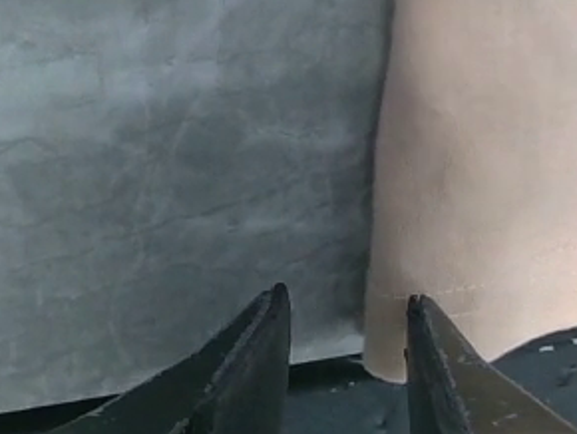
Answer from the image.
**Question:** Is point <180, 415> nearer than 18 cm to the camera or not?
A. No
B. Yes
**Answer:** B.

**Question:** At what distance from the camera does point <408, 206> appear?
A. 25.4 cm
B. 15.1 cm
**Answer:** B.

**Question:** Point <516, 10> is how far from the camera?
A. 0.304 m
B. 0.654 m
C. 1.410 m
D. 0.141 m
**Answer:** D.

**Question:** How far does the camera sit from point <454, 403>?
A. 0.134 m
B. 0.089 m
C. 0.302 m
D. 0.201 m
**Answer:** B.

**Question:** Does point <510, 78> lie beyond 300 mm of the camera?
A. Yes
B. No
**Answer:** B.

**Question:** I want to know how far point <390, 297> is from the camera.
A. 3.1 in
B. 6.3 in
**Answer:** B.

